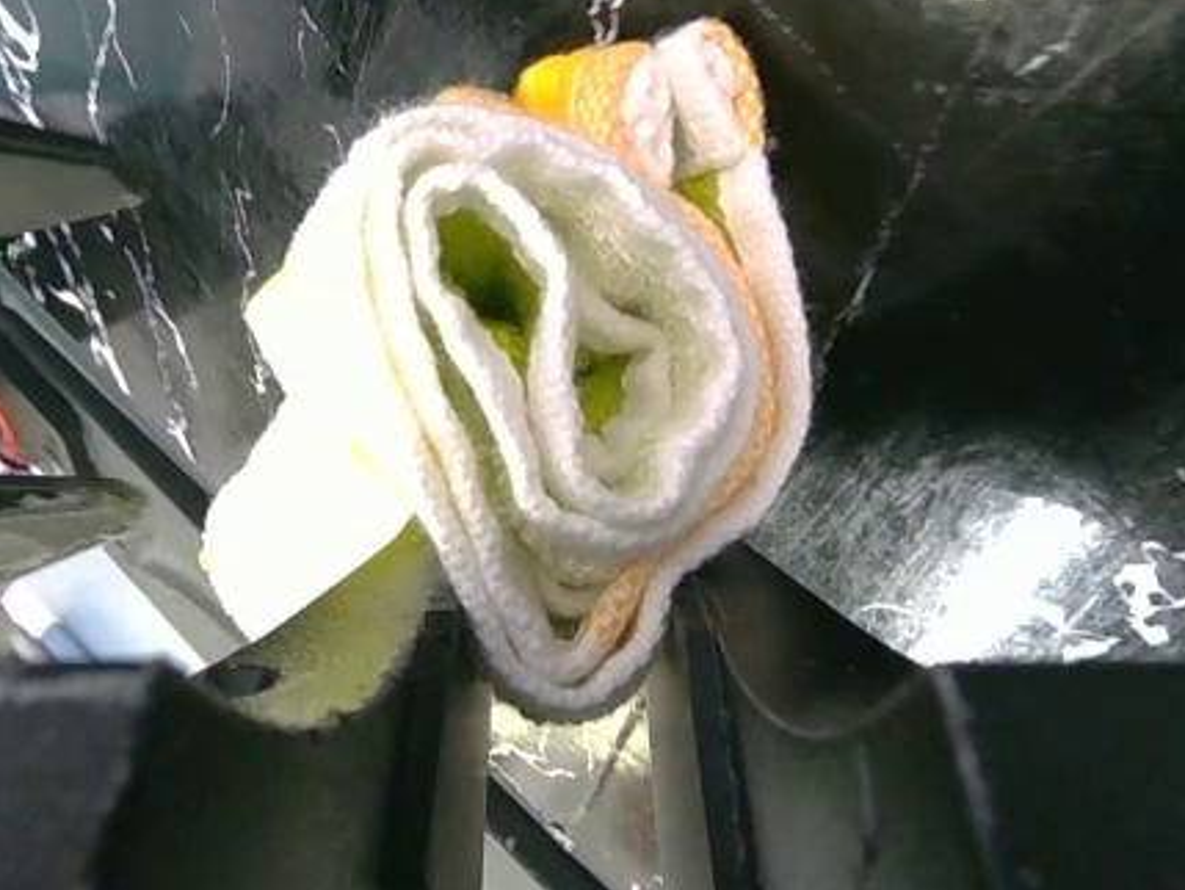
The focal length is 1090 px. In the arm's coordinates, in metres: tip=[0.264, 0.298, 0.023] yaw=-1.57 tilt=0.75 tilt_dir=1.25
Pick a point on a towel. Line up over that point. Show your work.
Towel: pixel (531, 313)
Where the gripper would land: (643, 414)
Offset right in the image ≈ 0.015 m (measured parallel to the ground, though from here the point appears left of the landing spot)
Offset up in the image ≈ 0.047 m
Image right, in the arm's axes = (cos(yaw), sin(yaw)) = (cos(-1.57), sin(-1.57)) = (0.001, -1.000)
Image up, in the arm's axes = (-sin(yaw), cos(yaw)) = (1.000, 0.001)
Move = offset right × image right + offset up × image up = 0.015 × (0.001, -1.000) + 0.047 × (1.000, 0.001) = (0.047, -0.015) m
New position = tip + move = (0.264, 0.298) + (0.047, -0.015) = (0.311, 0.283) m
Distance to move = √(0.047² + (-0.015)²) = 0.049 m
Lined up already (within 0.02 m)? 0.049 ≥ 0.02, so no
